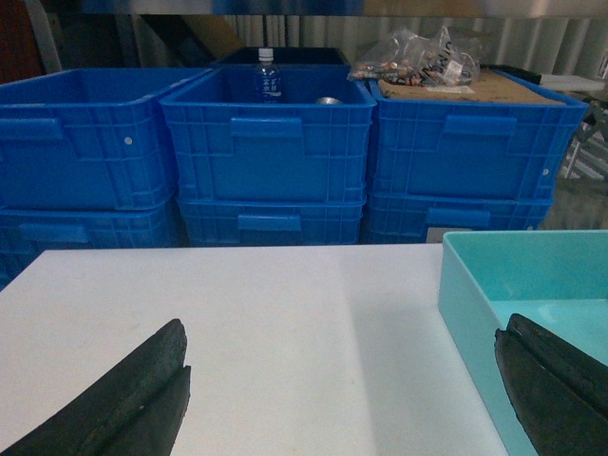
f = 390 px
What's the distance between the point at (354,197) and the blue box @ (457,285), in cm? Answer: About 26.2 cm apart.
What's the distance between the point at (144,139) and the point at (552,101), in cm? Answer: About 63.9 cm apart.
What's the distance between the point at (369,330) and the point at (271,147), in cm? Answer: About 30.2 cm apart.
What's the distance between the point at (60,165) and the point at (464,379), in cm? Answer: About 59.4 cm apart.
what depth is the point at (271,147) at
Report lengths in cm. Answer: Approximately 57.2 cm.
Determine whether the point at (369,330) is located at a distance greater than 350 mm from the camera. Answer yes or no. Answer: Yes.
